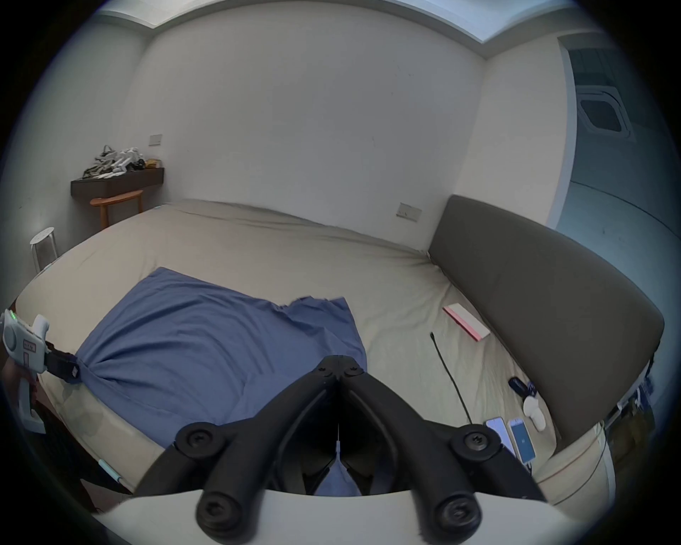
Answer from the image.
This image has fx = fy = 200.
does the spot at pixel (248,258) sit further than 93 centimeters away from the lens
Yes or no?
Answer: no
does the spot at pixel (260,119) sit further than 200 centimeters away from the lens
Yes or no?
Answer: no
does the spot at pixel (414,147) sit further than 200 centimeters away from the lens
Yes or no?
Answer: no
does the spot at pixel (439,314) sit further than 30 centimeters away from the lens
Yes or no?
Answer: yes
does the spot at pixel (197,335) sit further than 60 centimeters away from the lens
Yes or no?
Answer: no
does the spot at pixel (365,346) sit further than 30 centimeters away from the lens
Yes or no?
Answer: yes
